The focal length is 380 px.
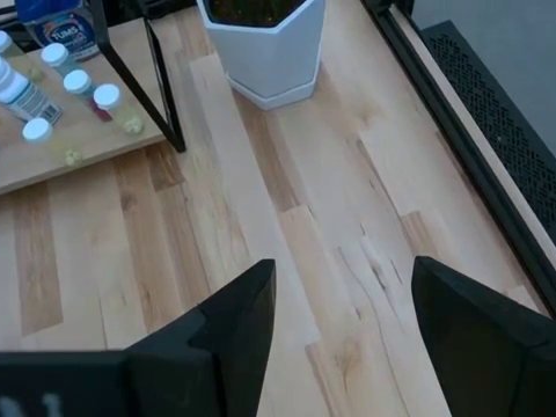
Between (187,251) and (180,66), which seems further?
(180,66)

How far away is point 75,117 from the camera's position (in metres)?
0.477

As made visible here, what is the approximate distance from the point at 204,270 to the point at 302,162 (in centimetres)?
17.3

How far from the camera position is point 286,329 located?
394 millimetres

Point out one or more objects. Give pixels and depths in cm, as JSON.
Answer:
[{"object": "shelf", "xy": [4, 180], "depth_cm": 45.7}]

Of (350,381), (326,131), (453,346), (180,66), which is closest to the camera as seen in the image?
(453,346)

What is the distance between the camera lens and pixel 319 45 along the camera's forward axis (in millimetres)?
433

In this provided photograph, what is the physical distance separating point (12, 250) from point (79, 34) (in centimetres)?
27.5

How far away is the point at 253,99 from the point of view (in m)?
0.492

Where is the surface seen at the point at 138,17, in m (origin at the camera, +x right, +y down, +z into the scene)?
(-0.197, -0.271, 0.550)

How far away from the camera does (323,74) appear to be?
0.507m

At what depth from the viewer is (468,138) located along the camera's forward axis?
42.7cm

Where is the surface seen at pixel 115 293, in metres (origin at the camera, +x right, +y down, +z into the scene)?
(-0.182, 0.096, 0.436)

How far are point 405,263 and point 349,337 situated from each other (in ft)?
0.331

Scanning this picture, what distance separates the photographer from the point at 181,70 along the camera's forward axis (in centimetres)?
54.4

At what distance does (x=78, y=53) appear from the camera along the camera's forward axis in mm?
496

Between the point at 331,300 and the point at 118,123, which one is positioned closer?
the point at 331,300

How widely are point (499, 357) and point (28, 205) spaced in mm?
559
